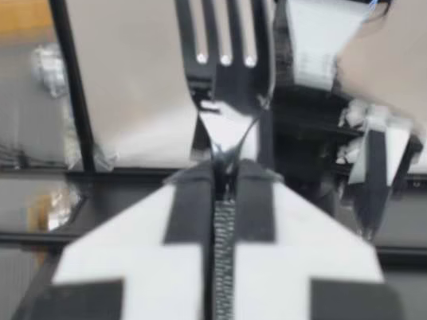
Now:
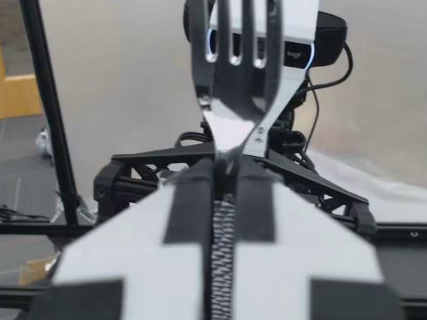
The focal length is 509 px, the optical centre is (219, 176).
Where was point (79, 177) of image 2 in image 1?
[95, 124]
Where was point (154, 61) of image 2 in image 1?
[170, 10]
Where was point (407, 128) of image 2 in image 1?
[415, 77]
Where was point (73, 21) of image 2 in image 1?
out of view
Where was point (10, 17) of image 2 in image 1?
out of view
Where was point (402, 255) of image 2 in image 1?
[405, 202]
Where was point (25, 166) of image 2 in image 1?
[23, 99]
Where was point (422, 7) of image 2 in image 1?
out of view
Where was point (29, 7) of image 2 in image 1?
out of view
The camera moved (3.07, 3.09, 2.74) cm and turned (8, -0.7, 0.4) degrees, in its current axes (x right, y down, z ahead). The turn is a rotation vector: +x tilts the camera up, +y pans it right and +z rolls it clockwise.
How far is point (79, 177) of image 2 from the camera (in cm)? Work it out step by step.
In image 1: (95, 124)
Lens distortion: small
Corrected for the turn = (95, 124) rotated by (-8, 0.7, -0.4) degrees = (102, 196)
Shift in x = 102 - 79 = 23 px
Pixels from centre = 102 - 219 = -117 px
Depth = (focal length · move right - pixels from centre · move ahead) / shift = (509 · 3.07 - (-117) · 2.74) / 23 = (1562.63 - (-320.58)) / 23 = 1883.21 / 23 = 81.9 cm
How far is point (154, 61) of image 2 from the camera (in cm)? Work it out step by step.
In image 1: (170, 10)
Lens distortion: small
Corrected for the turn = (170, 10) rotated by (-8, 0.7, -0.4) degrees = (177, 86)
Shift in y = 86 - 61 = 25 px
Pixels from centre = 86 - 176 = -90 px
Depth = (focal length · move down - pixels from centre · move ahead) / shift = (509 · 3.09 - (-90) · 2.74) / 25 = (1572.81 - (-246.6)) / 25 = 1819.41 / 25 = 72.8 cm
